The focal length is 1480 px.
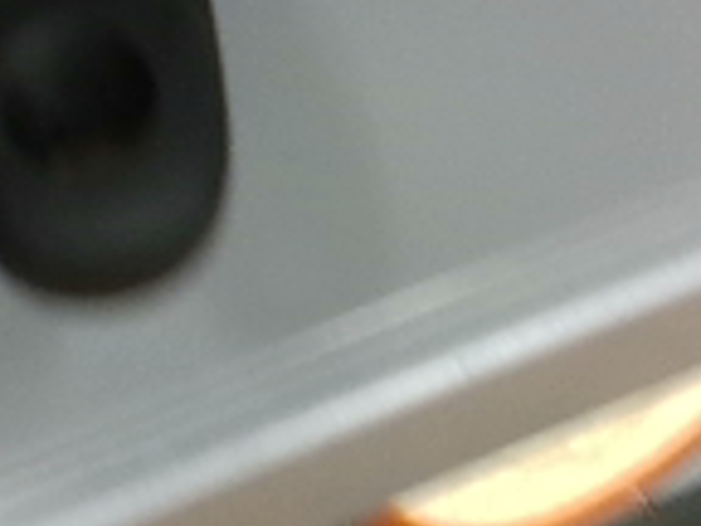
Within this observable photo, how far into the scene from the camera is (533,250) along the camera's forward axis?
18.3cm

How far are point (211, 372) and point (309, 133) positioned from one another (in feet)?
0.110

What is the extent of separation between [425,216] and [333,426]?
0.093 feet

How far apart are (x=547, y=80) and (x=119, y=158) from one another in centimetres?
8.9

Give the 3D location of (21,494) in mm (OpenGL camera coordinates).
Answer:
(-37, -26, -169)

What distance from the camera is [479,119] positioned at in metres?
0.189

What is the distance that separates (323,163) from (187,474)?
42 mm

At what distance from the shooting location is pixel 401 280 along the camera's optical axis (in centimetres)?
18.0

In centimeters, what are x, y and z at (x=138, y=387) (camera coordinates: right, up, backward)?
(-2.5, -1.5, -17.4)

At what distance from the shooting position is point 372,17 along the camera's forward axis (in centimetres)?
19.4

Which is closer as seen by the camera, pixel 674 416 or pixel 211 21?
pixel 211 21

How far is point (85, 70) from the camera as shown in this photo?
11.9 centimetres

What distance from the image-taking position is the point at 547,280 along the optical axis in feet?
0.598

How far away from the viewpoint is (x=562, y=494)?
0.269m

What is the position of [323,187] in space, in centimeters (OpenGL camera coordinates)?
(-0.3, 0.9, -18.4)

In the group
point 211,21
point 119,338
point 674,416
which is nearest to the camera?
point 211,21

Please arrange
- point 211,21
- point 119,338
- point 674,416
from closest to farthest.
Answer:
point 211,21
point 119,338
point 674,416

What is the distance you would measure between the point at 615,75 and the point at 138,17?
0.291 ft

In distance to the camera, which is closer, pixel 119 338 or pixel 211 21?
pixel 211 21

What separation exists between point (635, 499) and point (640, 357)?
95mm

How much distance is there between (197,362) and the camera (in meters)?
0.175

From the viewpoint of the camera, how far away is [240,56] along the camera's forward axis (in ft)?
0.625
